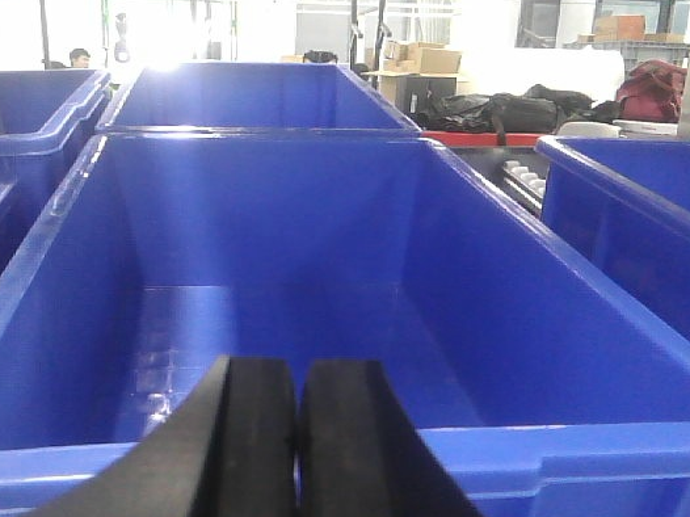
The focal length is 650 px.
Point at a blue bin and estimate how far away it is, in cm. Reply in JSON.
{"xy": [205, 95], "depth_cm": 108.8}
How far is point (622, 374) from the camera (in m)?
0.357
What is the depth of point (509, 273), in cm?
48.5
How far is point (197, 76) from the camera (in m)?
1.078
